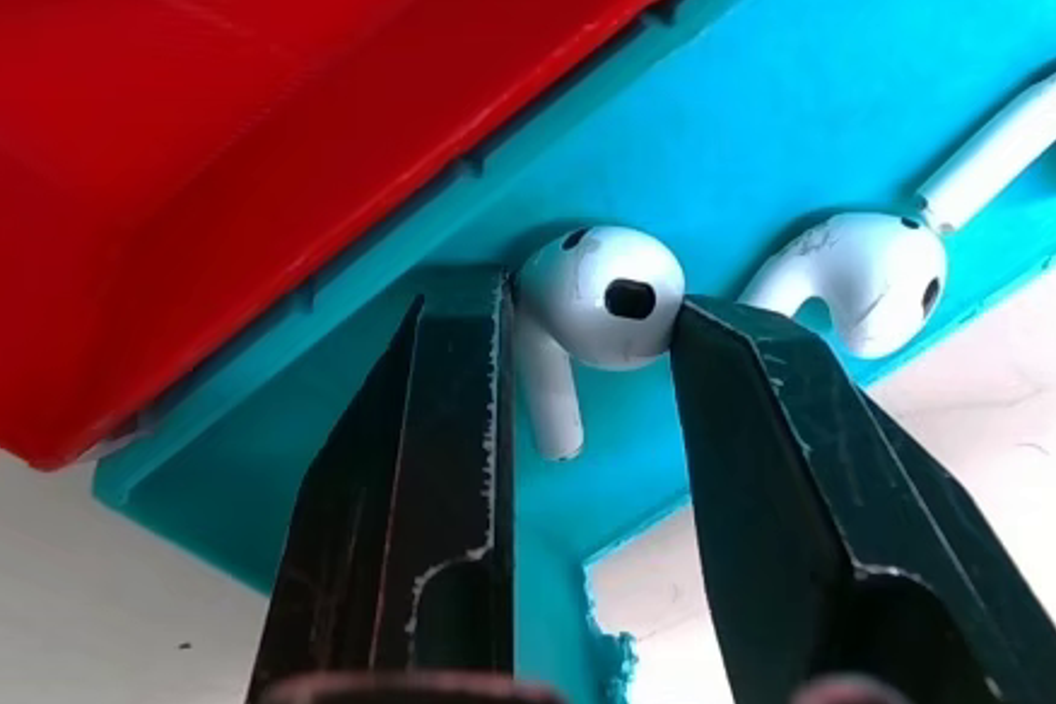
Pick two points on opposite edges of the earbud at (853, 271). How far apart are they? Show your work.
Physical size ~ 1.6 cm
Endpoints: (791, 242), (933, 310)
Size in the image = sqrt((933 - 791)**2 + (310 - 242)**2) = 157 px
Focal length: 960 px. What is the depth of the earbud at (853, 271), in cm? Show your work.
Distance from the camera = focal length * physical size / size in the image = 960 * 1.6 / 157 = 9.8 cm
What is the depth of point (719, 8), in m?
0.070
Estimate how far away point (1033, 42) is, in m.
0.097
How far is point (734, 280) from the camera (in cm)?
10.8
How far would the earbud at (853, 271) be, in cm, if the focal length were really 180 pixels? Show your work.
Distance from the camera = focal length * physical size / size in the image = 180 * 1.6 / 157 = 1.8 cm
